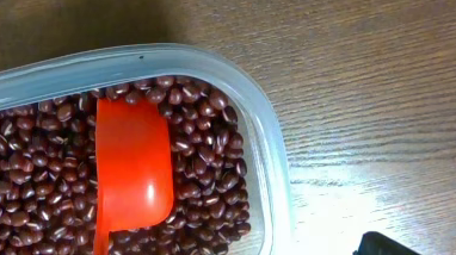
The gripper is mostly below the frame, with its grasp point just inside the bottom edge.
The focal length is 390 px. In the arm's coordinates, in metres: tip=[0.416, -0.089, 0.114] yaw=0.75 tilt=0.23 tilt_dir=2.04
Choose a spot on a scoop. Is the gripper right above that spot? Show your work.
Scoop: at (134, 170)
Going straight down, the gripper lands at: (163, 167)
Error right in the image ~ -0.011 m
Error up in the image ~ 0.000 m
Image right, in the arm's axes = (cos(yaw), sin(yaw)) = (cos(0.75), sin(0.75)) = (0.732, 0.682)
Image up, in the arm's axes = (-sin(yaw), cos(yaw)) = (-0.682, 0.732)
Move = error right * image right + error up * image up = -0.011 * (0.732, 0.682) + 0.000 * (-0.682, 0.732) = (-0.008, -0.008) m
New position = tip + move = (0.416, -0.089) + (-0.008, -0.008) = (0.408, -0.097) m
Distance to move = sqrt((-0.008)**2 + (-0.008)**2) = 0.011 m
Lined up (within 0.02 m)? 0.011 < 0.02, so yes
